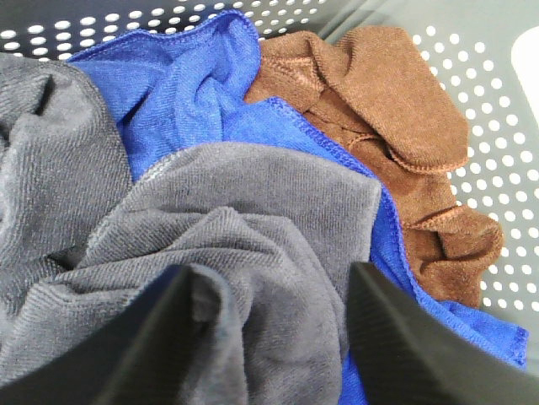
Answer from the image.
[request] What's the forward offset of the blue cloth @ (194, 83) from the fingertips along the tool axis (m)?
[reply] Approximately 0.10 m
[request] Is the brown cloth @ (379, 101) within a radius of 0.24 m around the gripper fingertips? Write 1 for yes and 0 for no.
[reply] 1
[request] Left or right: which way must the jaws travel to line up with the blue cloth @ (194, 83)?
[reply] Left
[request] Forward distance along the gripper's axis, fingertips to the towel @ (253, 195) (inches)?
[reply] Approximately 3 in
